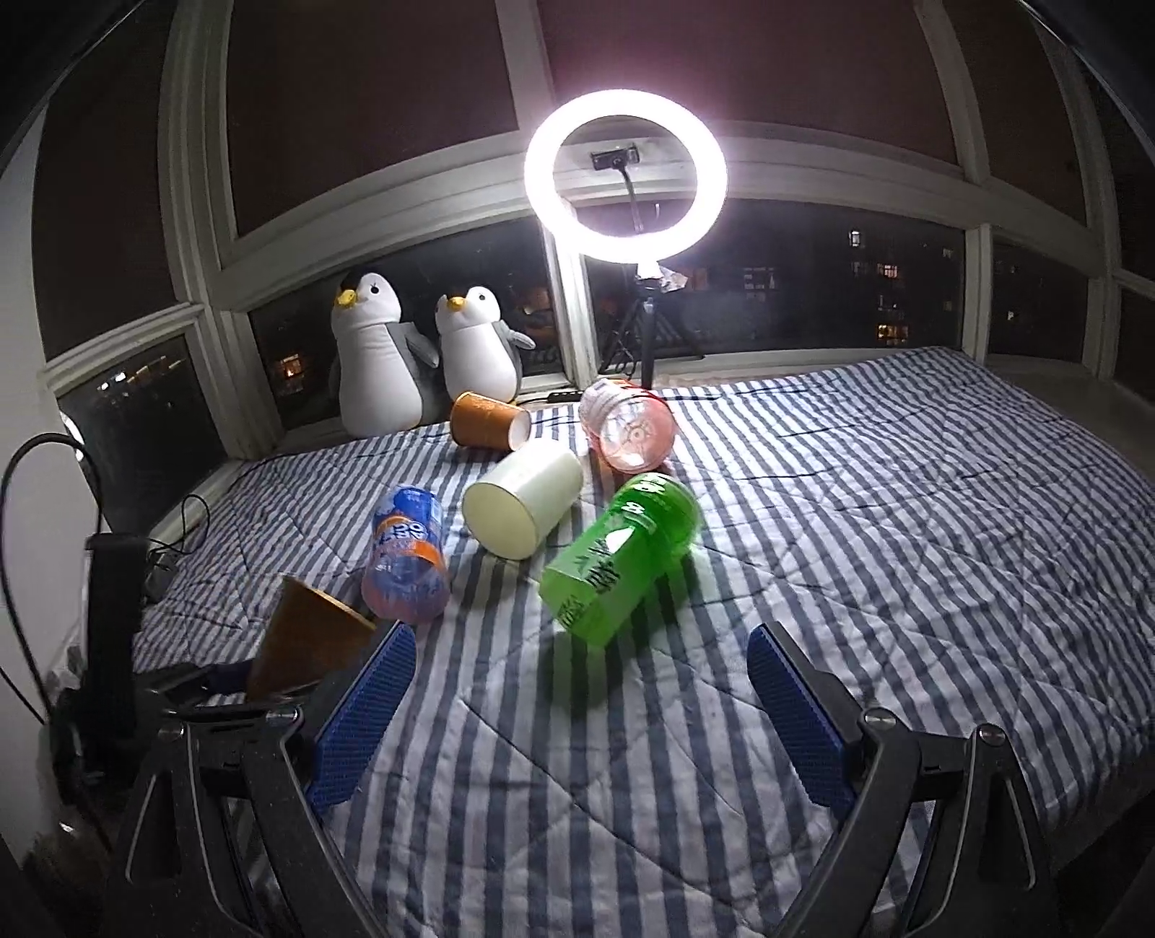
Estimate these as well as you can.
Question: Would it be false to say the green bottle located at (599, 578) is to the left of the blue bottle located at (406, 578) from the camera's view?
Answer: Yes.

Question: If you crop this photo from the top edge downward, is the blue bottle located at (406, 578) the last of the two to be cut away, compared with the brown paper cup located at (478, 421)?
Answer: Yes.

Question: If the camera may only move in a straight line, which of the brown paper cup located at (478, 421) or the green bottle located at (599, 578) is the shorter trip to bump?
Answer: The green bottle.

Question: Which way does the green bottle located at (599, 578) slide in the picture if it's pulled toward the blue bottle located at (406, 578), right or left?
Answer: Left.

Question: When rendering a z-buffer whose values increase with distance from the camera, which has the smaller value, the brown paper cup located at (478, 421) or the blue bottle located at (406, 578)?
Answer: The blue bottle.

